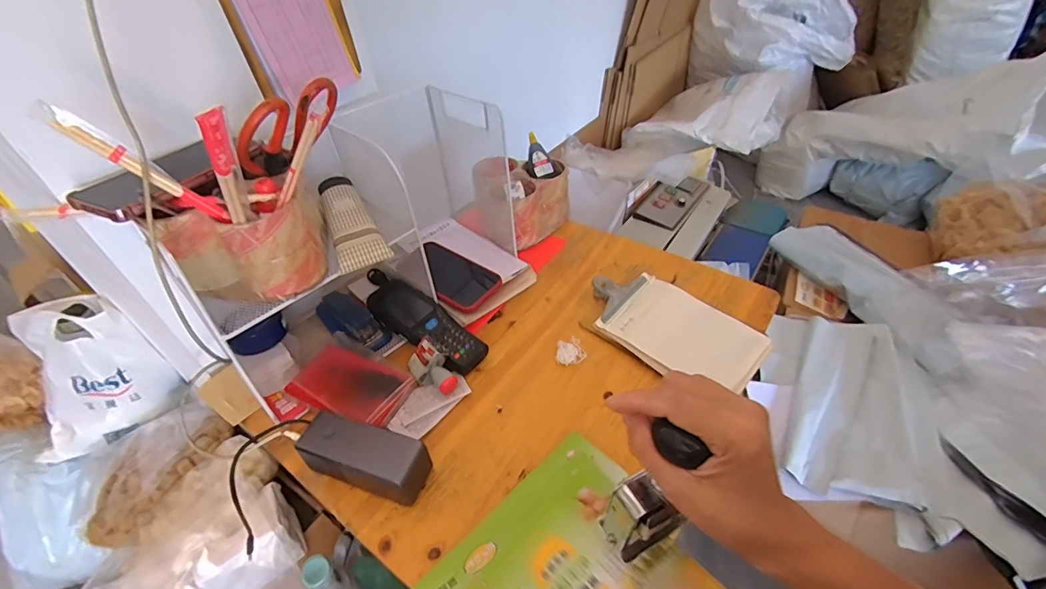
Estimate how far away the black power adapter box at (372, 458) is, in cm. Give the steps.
Opposite edges: (303, 432), (427, 479)
Physical size across the line of sight ~ 13.8 cm
Size in pixels = sqrt((427 - 303)**2 + (479 - 432)**2) = 133 px
Focal length ~ 470 px
Distance = focal length * physical size / size in pixels = 470 * 13.8 / 133 = 48.8 cm
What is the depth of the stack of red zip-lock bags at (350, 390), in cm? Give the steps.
Opposite edges: (301, 368), (400, 407)
Physical size across the line of sight ~ 13.0 cm
Size in pixels = sqrt((400 - 301)**2 + (407 - 368)**2) = 106 px
Distance = focal length * physical size / size in pixels = 470 * 13.0 / 106 = 57.6 cm
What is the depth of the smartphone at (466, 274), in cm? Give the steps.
Opposite edges: (423, 244), (502, 285)
Physical size across the line of sight ~ 12.7 cm
Size in pixels = sqrt((502 - 423)**2 + (285 - 244)**2) = 89 px
Distance = focal length * physical size / size in pixels = 470 * 12.7 / 89 = 67.1 cm
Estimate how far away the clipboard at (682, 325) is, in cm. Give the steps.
Opposite edges: (593, 282), (757, 371)
Physical size across the line of sight ~ 24.7 cm
Size in pixels = sqrt((757 - 593)**2 + (371 - 282)**2) = 187 px
Distance = focal length * physical size / size in pixels = 470 * 24.7 / 187 = 62.1 cm
